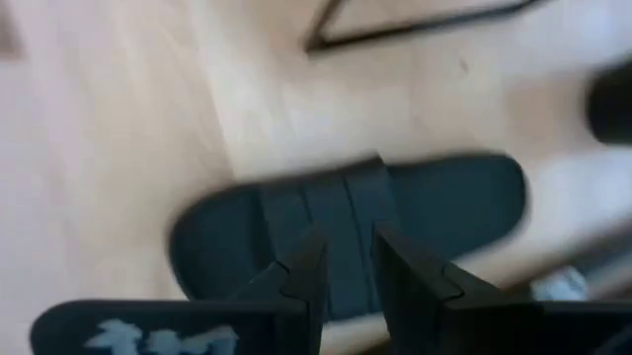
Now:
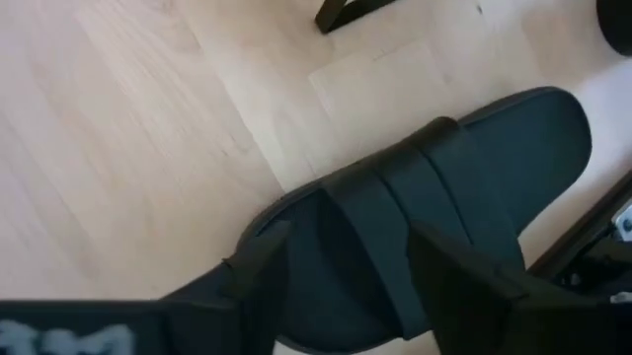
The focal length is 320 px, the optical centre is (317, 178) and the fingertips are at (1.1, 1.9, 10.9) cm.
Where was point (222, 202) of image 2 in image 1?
[181, 177]
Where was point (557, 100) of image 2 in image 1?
[505, 168]
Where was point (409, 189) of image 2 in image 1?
[321, 209]
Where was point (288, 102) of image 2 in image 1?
[261, 106]
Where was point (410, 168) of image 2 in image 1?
[329, 191]
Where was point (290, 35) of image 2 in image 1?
[277, 49]
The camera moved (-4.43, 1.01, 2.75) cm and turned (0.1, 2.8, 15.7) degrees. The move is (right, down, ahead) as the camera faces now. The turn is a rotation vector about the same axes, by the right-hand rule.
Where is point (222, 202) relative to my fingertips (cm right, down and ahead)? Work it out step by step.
In image 1: (181, 177)
Lens distortion: small
Without the rotation = (181, 177) rotated by (-0.1, -2.8, -15.7) degrees = (167, 217)
Disparity in x = 167 − 222 = -55 px
Pixels from centre = 167 − 317 = -150 px
Depth = (focal length × move right − pixels from centre × move ahead) / disparity = (320 × (-4.43) − (-150) × 2.75) / (-55) = (-1417.6 − (-412.5)) / (-55) = -1005.1 / (-55) = 18.3 cm
Right of the camera = (x − centre x) × depth / focal length = (222 − 317) × 18.3 / 320 = -5.4 cm
Down from the camera = (y − centre y) × depth / focal length = (202 − 178) × 18.3 / 320 = 1.4 cm
Offset = (right, down, depth) − fingertips = (-5.4, 1.4, 18.3) − (1.1, 1.9, 10.9) = (-6.5, -0.5, 7.4) cm
Is that point where the fingertips would close? no
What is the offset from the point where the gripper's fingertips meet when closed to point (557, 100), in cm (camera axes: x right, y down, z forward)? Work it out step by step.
In image 1: (505, 168)
Lens distortion: small
Without the rotation = (505, 168) rotated by (-0.1, -2.8, -15.7) degrees = (475, 122)
Disparity in x = 475 − 557 = -82 px
Pixels from centre = 475 − 317 = 158 px
Depth = (focal length × move right − pixels from centre × move ahead) / disparity = (320 × (-4.43) − 158 × 2.75) / (-82) = (-1417.6 − 434.5) / (-82) = -1852.1 / (-82) = 22.6 cm
Right of the camera ≈ 17.2 cm
Down from the camera ≈ -5.6 cm
Offset = (right, down, depth) − fingertips = (17.2, -5.6, 22.6) − (1.1, 1.9, 10.9) = (16.1, -7.5, 11.7) cm
Is that point where the fingertips would close? no
